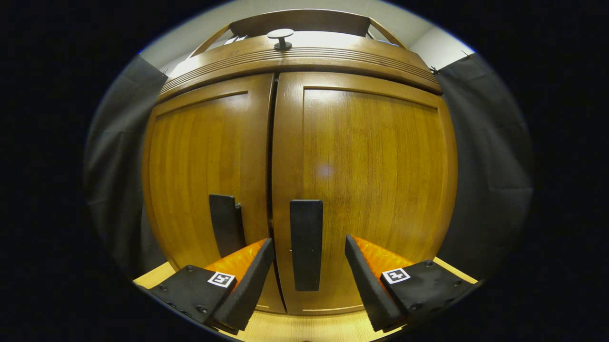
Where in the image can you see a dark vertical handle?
[306,242]

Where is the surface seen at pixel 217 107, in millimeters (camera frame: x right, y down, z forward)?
(-116, -100, 158)

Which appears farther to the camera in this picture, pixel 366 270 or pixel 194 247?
pixel 194 247

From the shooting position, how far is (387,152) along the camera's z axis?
0.155 m

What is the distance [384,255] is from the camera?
9.0cm

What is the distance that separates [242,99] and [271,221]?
0.563 feet

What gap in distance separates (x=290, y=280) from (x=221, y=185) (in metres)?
0.175

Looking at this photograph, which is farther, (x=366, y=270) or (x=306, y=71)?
(x=306, y=71)

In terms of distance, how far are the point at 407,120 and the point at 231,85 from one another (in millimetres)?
235

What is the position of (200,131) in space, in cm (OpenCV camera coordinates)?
(-14.1, -6.6, 16.1)

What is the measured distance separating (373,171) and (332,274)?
0.166 m

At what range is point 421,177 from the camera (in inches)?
6.12

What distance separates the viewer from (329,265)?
0.167 metres

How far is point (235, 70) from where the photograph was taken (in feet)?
0.480

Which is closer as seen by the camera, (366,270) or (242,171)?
(366,270)

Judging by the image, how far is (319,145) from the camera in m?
0.157

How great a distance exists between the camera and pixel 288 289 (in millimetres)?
168

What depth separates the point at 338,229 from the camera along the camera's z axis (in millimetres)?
163
